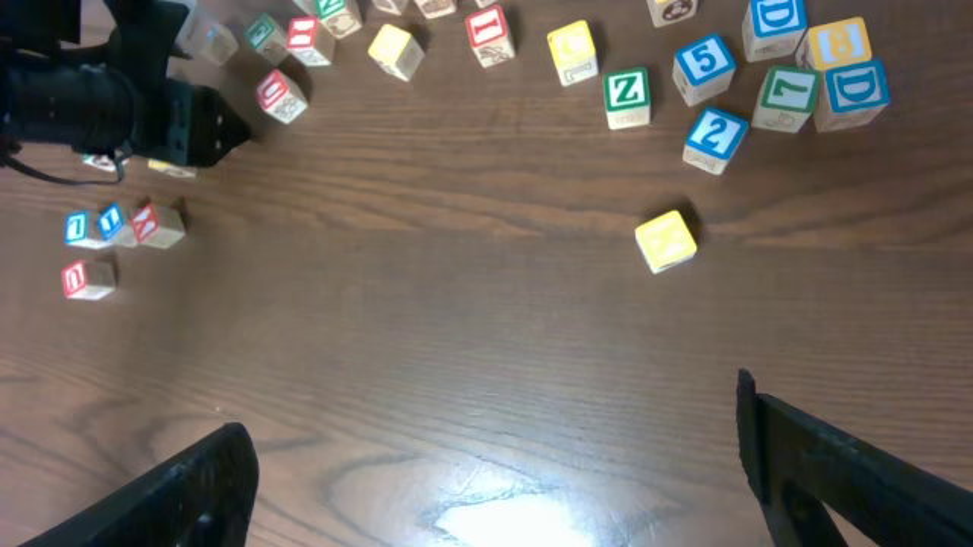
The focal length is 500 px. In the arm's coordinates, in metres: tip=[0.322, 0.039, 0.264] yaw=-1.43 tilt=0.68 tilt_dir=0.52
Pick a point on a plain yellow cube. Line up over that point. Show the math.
Plain yellow cube: at (666, 243)
Where the gripper would land: (595, 393)
Offset right in the image ≈ 0.052 m
Offset up in the image ≈ 0.097 m
Image right, in the arm's axes = (cos(yaw), sin(yaw)) = (cos(-1.43), sin(-1.43)) = (0.140, -0.990)
Image up, in the arm's axes = (-sin(yaw), cos(yaw)) = (0.990, 0.140)
Move = offset right · image right + offset up · image up = 0.052 · (0.140, -0.990) + 0.097 · (0.990, 0.140) = (0.103, -0.038) m
Target = tip + move = (0.322, 0.039) + (0.103, -0.038) = (0.425, 0.001) m
Distance to move = √(0.103² + (-0.038)²) = 0.110 m
Already lined up (within 0.02 m)? 0.110 ≥ 0.02, so no
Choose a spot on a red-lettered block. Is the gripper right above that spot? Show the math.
Red-lettered block: at (488, 29)
Where the gripper would land: (595, 393)
Offset right in the image ≈ -0.067 m
Offset up in the image ≈ 0.276 m
Image right, in the arm's axes = (cos(yaw), sin(yaw)) = (cos(-1.43), sin(-1.43)) = (0.140, -0.990)
Image up, in the arm's axes = (-sin(yaw), cos(yaw)) = (0.990, 0.140)
Move = offset right · image right + offset up · image up = -0.067 · (0.140, -0.990) + 0.276 · (0.990, 0.140) = (0.264, 0.105) m
Target = tip + move = (0.322, 0.039) + (0.264, 0.105) = (0.586, 0.144) m
Distance to move = √(0.264² + 0.105²) = 0.284 m
Lined up (within 0.02 m)? 0.284 ≥ 0.02, so no
